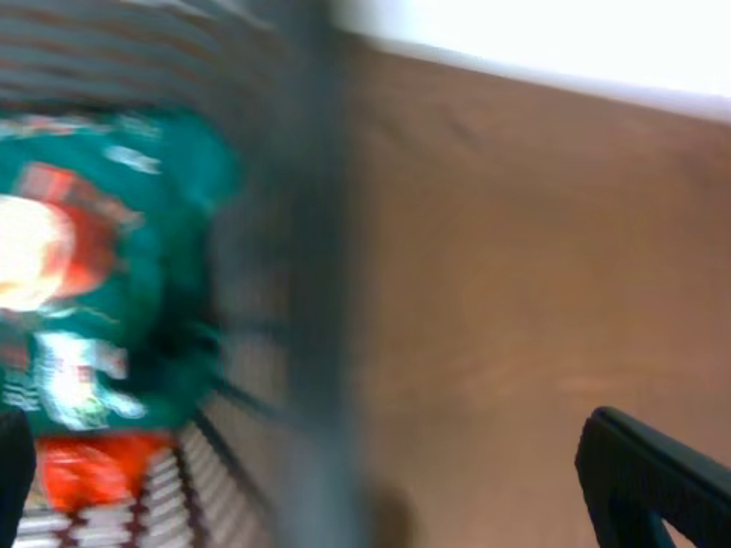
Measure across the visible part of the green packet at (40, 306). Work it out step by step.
Actual size ≈ 16.6 cm
Edge pixels: (39, 433), (44, 114)
Apparent size = √((44 − 39)² + (433 − 114)²) = 319 px
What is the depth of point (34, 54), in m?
0.269
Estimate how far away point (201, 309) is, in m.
0.295
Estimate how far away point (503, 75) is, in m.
0.532
